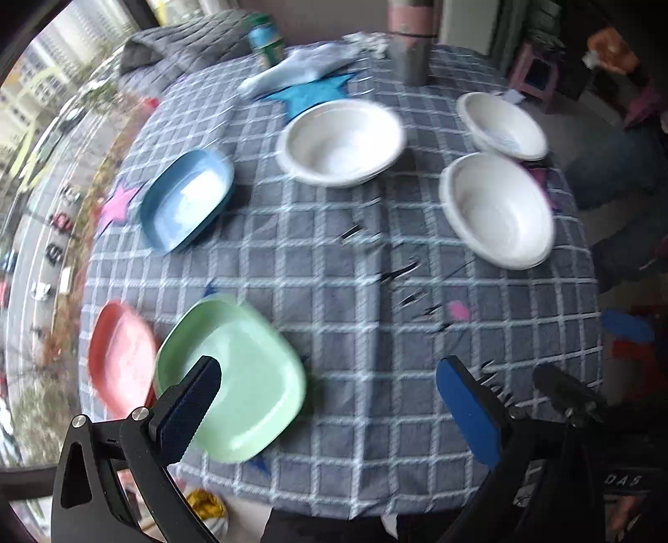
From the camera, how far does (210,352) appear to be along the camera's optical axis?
22.4cm

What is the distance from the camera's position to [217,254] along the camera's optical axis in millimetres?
253

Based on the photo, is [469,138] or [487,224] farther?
[469,138]

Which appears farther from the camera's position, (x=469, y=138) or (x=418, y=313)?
(x=469, y=138)

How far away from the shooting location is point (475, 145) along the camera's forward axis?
255 mm

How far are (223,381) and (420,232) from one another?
0.773 feet

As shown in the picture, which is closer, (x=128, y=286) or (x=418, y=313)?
(x=418, y=313)

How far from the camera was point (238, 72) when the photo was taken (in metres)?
0.361

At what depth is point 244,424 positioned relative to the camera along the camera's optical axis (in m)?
0.204

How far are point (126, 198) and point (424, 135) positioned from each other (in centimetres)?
44.6

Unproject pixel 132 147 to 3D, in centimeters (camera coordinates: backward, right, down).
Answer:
(-33.3, -37.4, -26.4)

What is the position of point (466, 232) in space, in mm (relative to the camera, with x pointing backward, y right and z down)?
(-197, 121, -46)

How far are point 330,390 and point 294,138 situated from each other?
0.805ft

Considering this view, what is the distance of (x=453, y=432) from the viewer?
18.4 centimetres

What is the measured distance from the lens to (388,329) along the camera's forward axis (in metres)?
0.215

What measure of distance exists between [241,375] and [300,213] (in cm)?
16.8

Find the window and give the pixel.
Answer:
[46, 138]

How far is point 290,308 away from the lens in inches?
9.07
